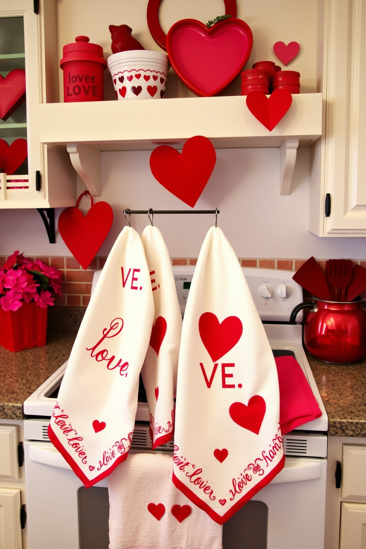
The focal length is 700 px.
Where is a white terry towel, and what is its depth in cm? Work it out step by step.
Position in the image: (225, 389)
Edges: (219, 229), (227, 518)
Size in the image = √((227 − 219)² + (518 − 229)²) = 289 px
Real size ≈ 68.4 cm
Depth = focal length × real size / size in the image = 700 × 68.4 / 289 = 165.7 cm
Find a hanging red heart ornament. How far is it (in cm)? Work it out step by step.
Position in the image: (85, 229)
Edges: (76, 258), (92, 197)
Size in the image = √((92 − 76)² + (258 − 197)²) = 63 px
Real size ≈ 19.9 cm
Depth = focal length × real size / size in the image = 700 × 19.9 / 63 = 221.1 cm
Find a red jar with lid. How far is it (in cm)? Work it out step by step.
Position in the image: (83, 71)
Edges: (82, 36), (84, 100)
Size in the image = √((84 − 82)² + (100 − 36)²) = 64 px
Real size ≈ 18.2 cm
Depth = focal length × real size / size in the image = 700 × 18.2 / 64 = 199.1 cm
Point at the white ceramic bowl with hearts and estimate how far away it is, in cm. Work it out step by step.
Position in the image: (139, 74)
Edges: (110, 71), (166, 76)
Size in the image = √((166 − 110)² + (76 − 71)²) = 56 px
Real size ≈ 15.9 cm
Depth = focal length × real size / size in the image = 700 × 15.9 / 56 = 198.8 cm
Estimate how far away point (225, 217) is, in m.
2.172
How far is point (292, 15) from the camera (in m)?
2.041
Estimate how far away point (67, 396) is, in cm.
166.9
